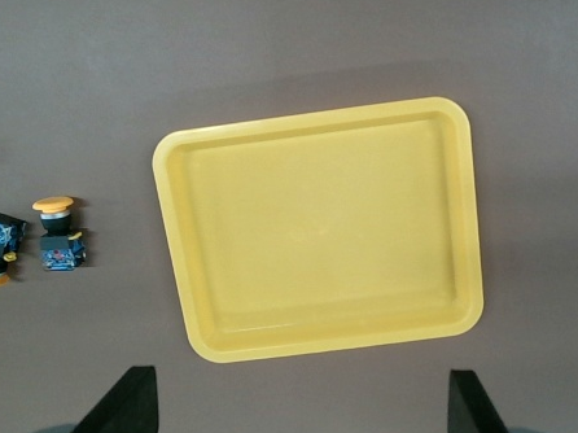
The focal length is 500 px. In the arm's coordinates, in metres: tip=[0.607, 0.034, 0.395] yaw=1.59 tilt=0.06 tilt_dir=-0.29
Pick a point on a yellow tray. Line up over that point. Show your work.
Yellow tray: pixel (322, 227)
Where the gripper would land: (334, 193)
Gap right in the image ≈ -0.015 m
Gap up in the image ≈ -0.039 m
Image right, in the arm's axes = (cos(yaw), sin(yaw)) = (cos(1.59), sin(1.59)) = (-0.019, 1.000)
Image up, in the arm's axes = (-sin(yaw), cos(yaw)) = (-1.000, -0.019)
Move = gap right · image right + gap up · image up = -0.015 · (-0.019, 1.000) + (-0.039) · (-1.000, -0.019) = (0.039, -0.014) m
New position = tip + move = (0.607, 0.034) + (0.039, -0.014) = (0.646, 0.020) m
Distance to move = √(0.039² + (-0.014)²) = 0.041 m
Lined up before the move (within 0.02 m)? 0.041 ≥ 0.02, so no
